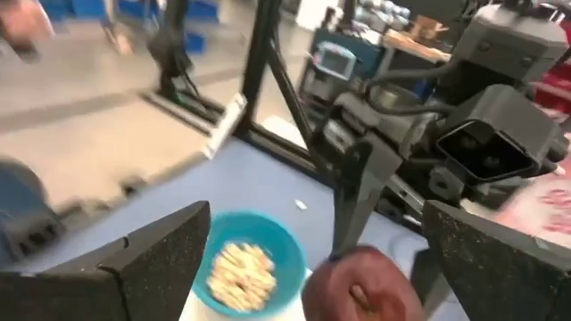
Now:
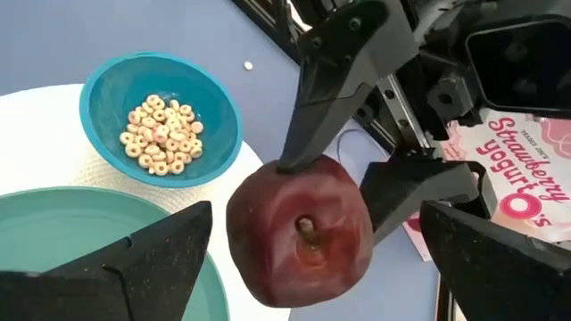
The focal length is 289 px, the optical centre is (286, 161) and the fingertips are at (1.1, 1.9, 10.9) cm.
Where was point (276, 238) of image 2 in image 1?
[339, 307]
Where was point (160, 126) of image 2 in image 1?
[239, 269]
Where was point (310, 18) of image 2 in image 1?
[331, 158]
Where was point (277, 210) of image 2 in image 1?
[335, 284]
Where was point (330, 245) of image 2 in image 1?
[382, 309]
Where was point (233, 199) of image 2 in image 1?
[304, 289]
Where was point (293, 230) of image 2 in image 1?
[350, 298]
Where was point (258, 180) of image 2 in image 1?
[319, 269]
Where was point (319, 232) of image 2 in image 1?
[370, 298]
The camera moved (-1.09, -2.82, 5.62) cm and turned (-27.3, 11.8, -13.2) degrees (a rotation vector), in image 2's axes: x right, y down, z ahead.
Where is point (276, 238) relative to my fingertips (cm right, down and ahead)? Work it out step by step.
Match in image 1: (339, 307)
Lens distortion: small
With the camera's turn undone = (339, 307) rotated by (27.3, -11.8, 13.2) degrees = (260, 159)
Disparity in y = 159 - 238 = -79 px
Pixels from centre = 159 - 161 = -2 px
Depth = (focal length * move down - pixels from centre * move ahead) / disparity = (289 * (-2.82) - (-2) * 5.62) / (-79) = (-814.98 - (-11.24)) / (-79) = -803.74 / (-79) = 10.2 cm
Right of the camera = (x - centre x) * depth / focal length = (276 - 286) * 10.2 / 289 = -0.4 cm
Down from the camera = (y - centre y) * depth / focal length = (238 - 161) * 10.2 / 289 = 2.7 cm
From the fingertips = (right, down, depth) - fingertips = (-0.4, 2.7, 10.2) - (1.1, 1.9, 10.9) = (-1.5, 0.8, -0.7) cm
Would the fingertips close on that exact spot? yes
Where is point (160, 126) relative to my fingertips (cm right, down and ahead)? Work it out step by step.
Match in image 1: (239, 269)
Lens distortion: small
With the camera's turn undone = (239, 269) rotated by (27.3, -11.8, 13.2) degrees = (170, 109)
Disparity in y = 109 - 126 = -17 px
Pixels from centre = 109 - 161 = -52 px
Depth = (focal length * move down - pixels from centre * move ahead) / disparity = (289 * (-2.82) - (-52) * 5.62) / (-17) = (-814.98 - (-292.24)) / (-17) = -522.74 / (-17) = 30.7 cm
Right of the camera: about -13.6 cm
Down from the camera: about -3.8 cm
From the fingertips = (right, down, depth) - fingertips = (-13.6, -3.8, 30.7) - (1.1, 1.9, 10.9) = (-14.7, -5.7, 19.8) cm
Would the fingertips close on that exact spot? no
